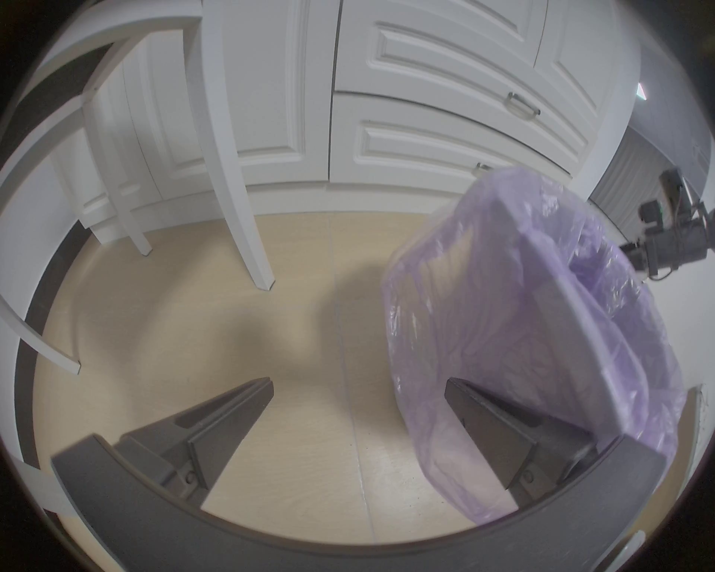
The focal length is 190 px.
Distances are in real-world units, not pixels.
Euclidean distance the spot at pixel (398,434) to the spot at pixel (260,328): 242 mm
estimated 3D distance, the spot at pixel (343,189) to the spot at pixel (261,146): 197 mm
Euclidean distance the spot at pixel (289,352) to the spot at pixel (403,158): 426 mm
measured depth of the spot at pixel (365,140): 320 mm
the spot at pixel (261,146) camera distance: 294 mm
closer to viewer the spot at pixel (343,189) vs the spot at pixel (289,352): the spot at pixel (289,352)
